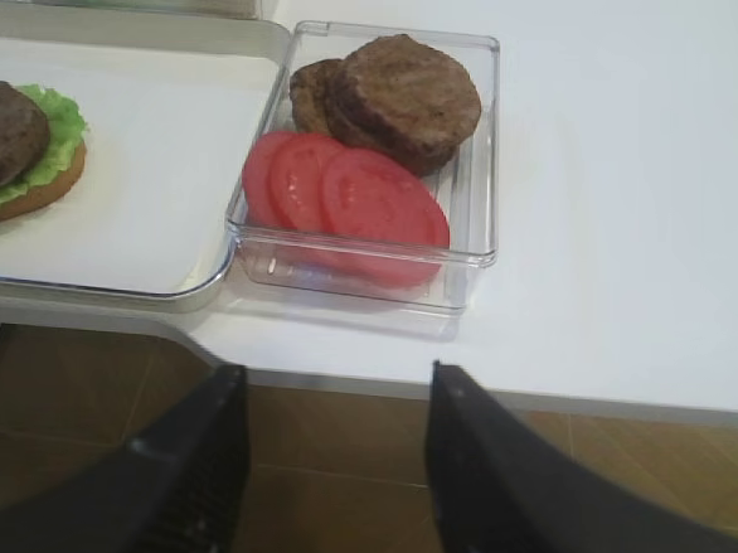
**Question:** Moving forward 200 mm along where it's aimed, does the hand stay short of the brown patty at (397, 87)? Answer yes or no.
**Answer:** Yes

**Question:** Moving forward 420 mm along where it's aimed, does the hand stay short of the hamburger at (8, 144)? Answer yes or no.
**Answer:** No

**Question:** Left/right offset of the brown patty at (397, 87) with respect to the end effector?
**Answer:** Right: 3.6 cm

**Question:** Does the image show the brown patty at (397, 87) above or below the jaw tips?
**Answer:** Above

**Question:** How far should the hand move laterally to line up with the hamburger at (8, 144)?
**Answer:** Left: 18.0 cm

